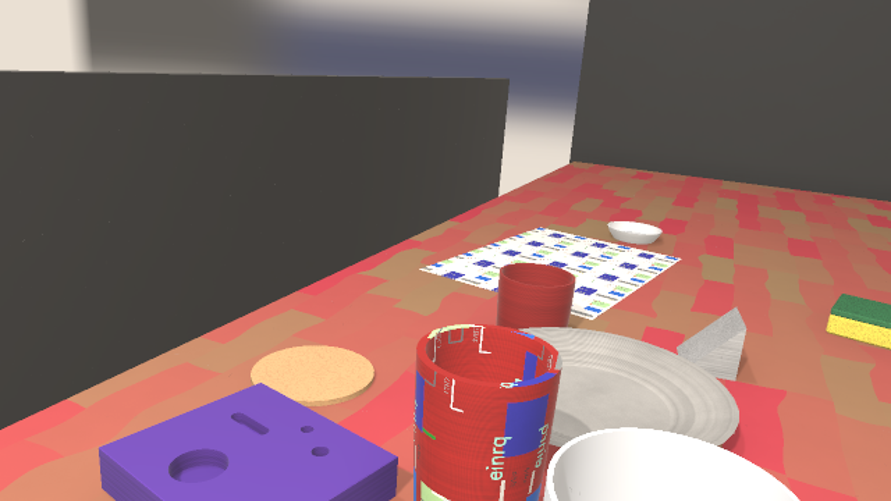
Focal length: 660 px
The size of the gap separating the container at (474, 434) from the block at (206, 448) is 1.0 cm.
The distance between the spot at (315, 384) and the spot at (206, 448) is 12.3 cm.
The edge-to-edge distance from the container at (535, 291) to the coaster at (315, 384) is 13.3 cm.
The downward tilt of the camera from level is 16°.
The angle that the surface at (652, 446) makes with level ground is 90°.
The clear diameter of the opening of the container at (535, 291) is 6.3 cm.
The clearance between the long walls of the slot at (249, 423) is 0.8 cm.
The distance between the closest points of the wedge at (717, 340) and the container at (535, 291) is 9.6 cm.
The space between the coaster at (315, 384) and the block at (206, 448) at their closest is 2.0 cm.
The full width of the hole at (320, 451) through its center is 0.9 cm.
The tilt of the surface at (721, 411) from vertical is 68°.
